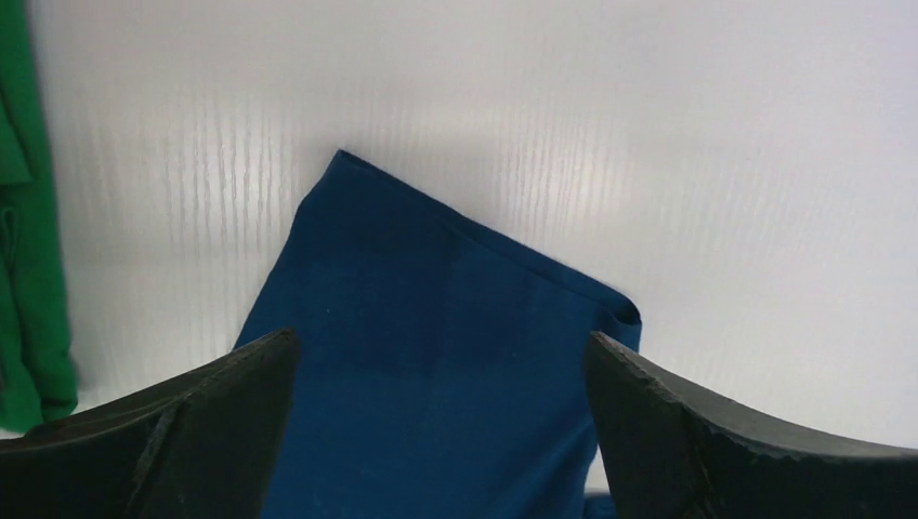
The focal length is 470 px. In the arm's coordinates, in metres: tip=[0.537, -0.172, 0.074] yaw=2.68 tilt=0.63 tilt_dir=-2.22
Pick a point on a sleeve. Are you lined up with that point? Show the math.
Sleeve: pixel (433, 368)
Spot straight below the gripper: (430, 293)
Error right in the image ≈ 0.001 m
Error up in the image ≈ -0.035 m
Image right, in the arm's axes = (cos(yaw), sin(yaw)) = (cos(2.68), sin(2.68)) = (-0.895, 0.445)
Image up, in the arm's axes = (-sin(yaw), cos(yaw)) = (-0.445, -0.895)
Move = error right × image right + error up × image up = 0.001 × (-0.895, 0.445) + (-0.035) × (-0.445, -0.895) = (0.015, 0.032) m
Target = tip + move = (0.537, -0.172) + (0.015, 0.032) = (0.552, -0.140) m
Length of the move = √(0.015² + 0.032²) = 0.035 m
Lined up (within 0.02 m)? 0.035 ≥ 0.02, so no
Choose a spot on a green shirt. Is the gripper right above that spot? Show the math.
Green shirt: pixel (27, 270)
Spot straight below the gripper: (430, 293)
Error right in the image ≈ -0.144 m
Error up in the image ≈ 0.016 m
Image right, in the arm's axes = (cos(yaw), sin(yaw)) = (cos(2.68), sin(2.68)) = (-0.895, 0.445)
Image up, in the arm's axes = (-sin(yaw), cos(yaw)) = (-0.445, -0.895)
Move = error right × image right + error up × image up = -0.144 × (-0.895, 0.445) + 0.016 × (-0.445, -0.895) = (0.122, -0.078) m
Target = tip + move = (0.537, -0.172) + (0.122, -0.078) = (0.659, -0.250) m
Length of the move = √(0.122² + (-0.078)²) = 0.145 m
Lined up (within 0.02 m)? 0.145 ≥ 0.02, so no
